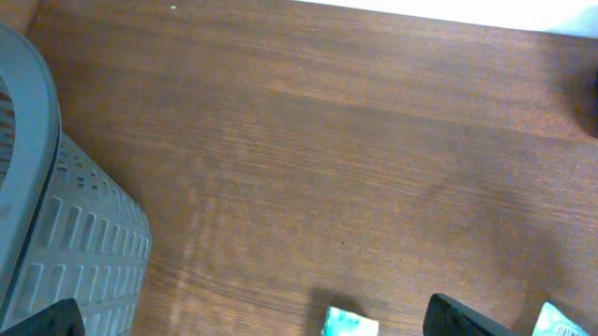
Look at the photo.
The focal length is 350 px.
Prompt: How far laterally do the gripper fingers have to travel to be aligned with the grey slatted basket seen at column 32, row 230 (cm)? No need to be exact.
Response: 10 to the left

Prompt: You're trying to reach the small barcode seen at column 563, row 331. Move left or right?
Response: right

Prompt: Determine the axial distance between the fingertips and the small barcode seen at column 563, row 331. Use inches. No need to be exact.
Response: 7

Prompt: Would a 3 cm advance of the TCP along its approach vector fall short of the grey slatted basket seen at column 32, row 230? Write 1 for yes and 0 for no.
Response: 1

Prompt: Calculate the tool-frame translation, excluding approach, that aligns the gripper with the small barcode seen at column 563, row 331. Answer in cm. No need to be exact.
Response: 32 to the right / 21 down

